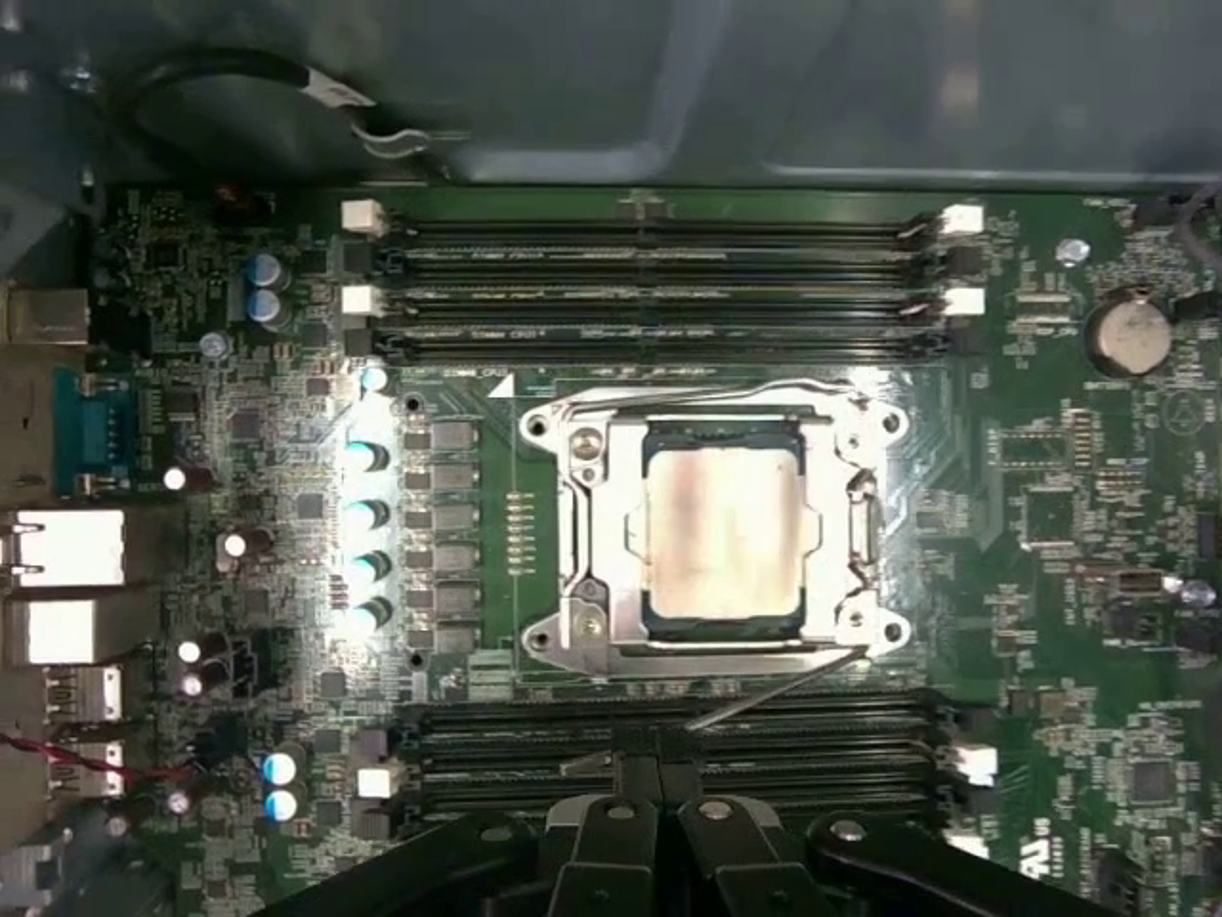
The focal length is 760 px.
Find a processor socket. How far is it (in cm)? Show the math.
Position in the image: (718, 507)
Edge pixels: (561, 529), (878, 527)
Span in pixels = sqrt((878 - 561)^2 + (529 - 527)^2) = 317 px
Physical span: about 8.4 cm
Depth = focal length * physical span / span in pixels = 760 * 8.4 / 317 = 20.1 cm
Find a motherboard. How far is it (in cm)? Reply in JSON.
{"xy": [447, 482], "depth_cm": 19.2}
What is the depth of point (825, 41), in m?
0.137
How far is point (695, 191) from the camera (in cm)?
20.1
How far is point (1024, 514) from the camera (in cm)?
20.8
